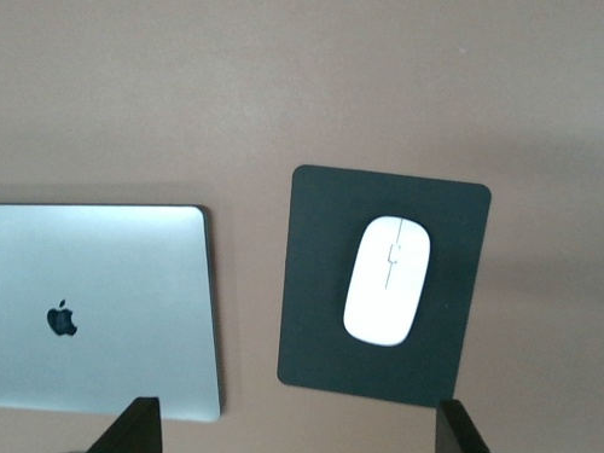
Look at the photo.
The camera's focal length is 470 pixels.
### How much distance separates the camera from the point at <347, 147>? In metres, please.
Approximately 0.386 m.

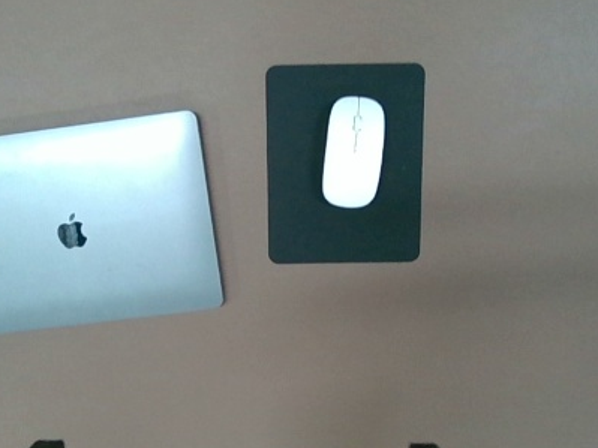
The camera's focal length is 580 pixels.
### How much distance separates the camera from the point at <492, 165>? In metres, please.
Approximately 0.632 m.

